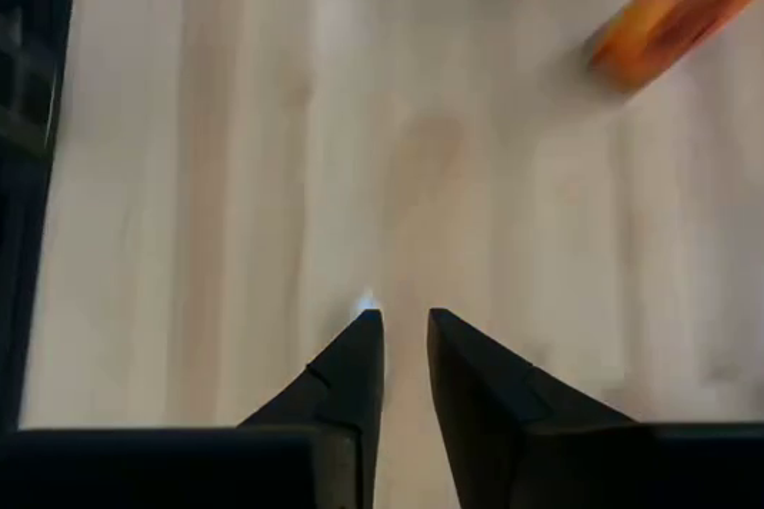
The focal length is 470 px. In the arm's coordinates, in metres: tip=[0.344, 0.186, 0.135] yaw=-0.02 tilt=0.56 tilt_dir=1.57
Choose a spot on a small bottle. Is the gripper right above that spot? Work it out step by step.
Small bottle: pixel (660, 27)
Where the gripper would land: (392, 342)
Gap right in the image: about 0.129 m
Gap up in the image: about 0.151 m
Image right, in the arm's axes = (cos(yaw), sin(yaw)) = (cos(-0.02), sin(-0.02)) = (1.000, -0.020)
Image up, in the arm's axes = (-sin(yaw), cos(yaw)) = (0.020, 1.000)
Move = gap right * image right + gap up * image up = 0.129 * (1.000, -0.020) + 0.151 * (0.020, 1.000) = (0.132, 0.148) m
New position = tip + move = (0.344, 0.186) + (0.132, 0.148) = (0.476, 0.334) m
Length of the move = sqrt(0.132^2 + 0.148^2) = 0.198 m
Lined up (within 0.02 m)? 0.198 >= 0.02, so no
